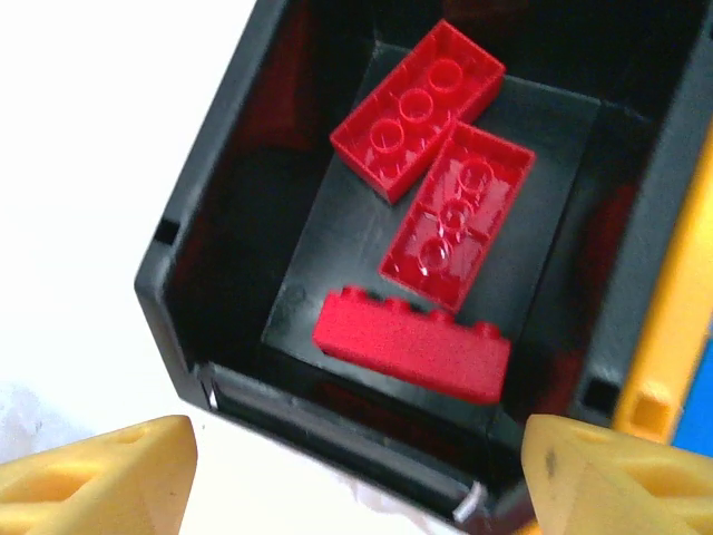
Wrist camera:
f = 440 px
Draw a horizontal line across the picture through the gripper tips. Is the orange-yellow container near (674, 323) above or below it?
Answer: Above.
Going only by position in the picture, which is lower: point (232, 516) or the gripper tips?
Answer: Point (232, 516).
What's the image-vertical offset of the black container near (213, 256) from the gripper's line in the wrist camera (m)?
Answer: Up by 0.019 m.
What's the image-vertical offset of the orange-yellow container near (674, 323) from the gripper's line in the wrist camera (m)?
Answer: Up by 0.022 m.
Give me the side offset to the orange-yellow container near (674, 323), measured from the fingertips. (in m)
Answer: Right by 0.067 m.
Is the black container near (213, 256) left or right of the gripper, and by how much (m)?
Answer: Left by 0.044 m.
